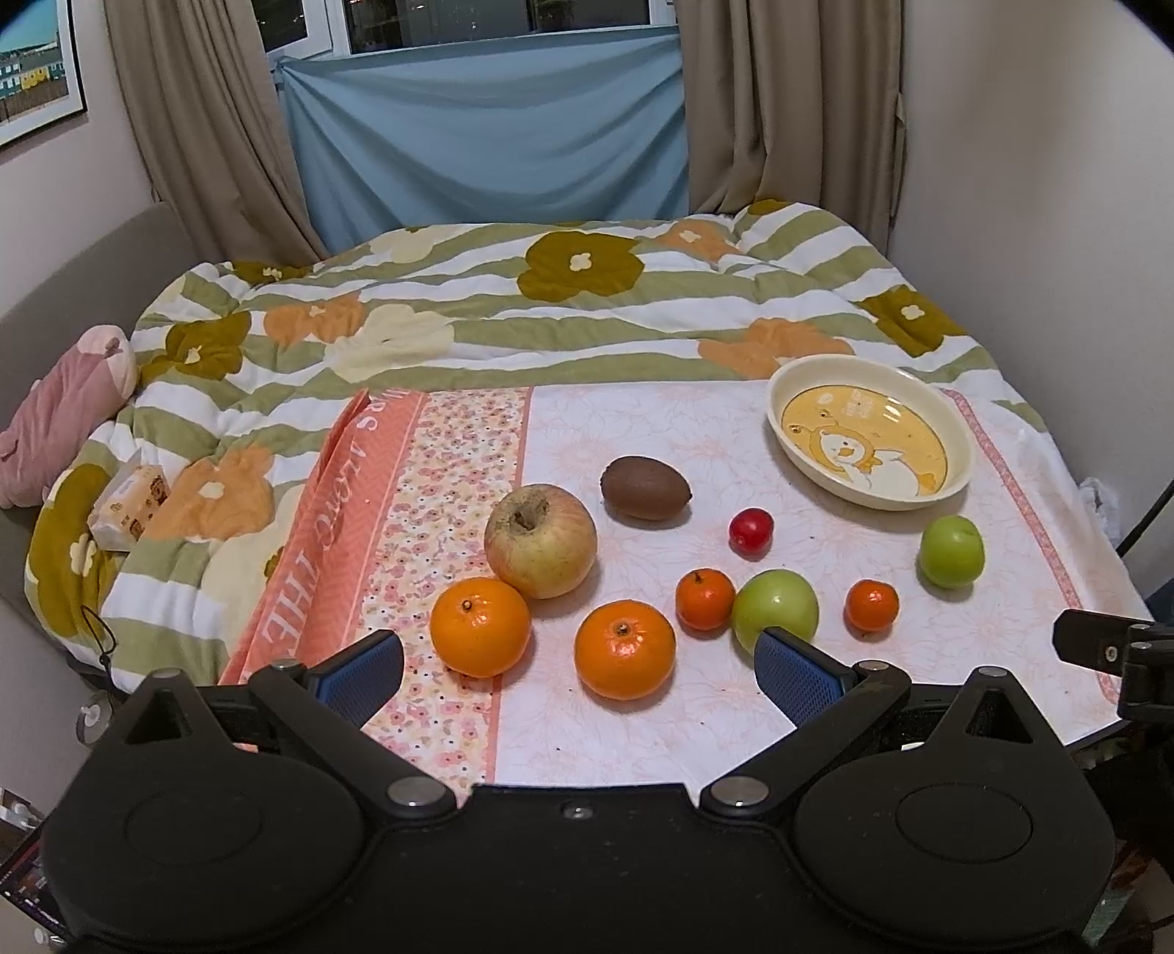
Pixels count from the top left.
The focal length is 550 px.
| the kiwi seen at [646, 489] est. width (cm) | 6.7 |
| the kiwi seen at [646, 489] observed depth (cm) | 38.6 |
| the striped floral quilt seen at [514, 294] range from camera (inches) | 40.3 |
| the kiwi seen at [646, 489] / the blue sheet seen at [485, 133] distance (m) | 1.419 |
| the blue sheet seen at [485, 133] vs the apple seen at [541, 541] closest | apple |
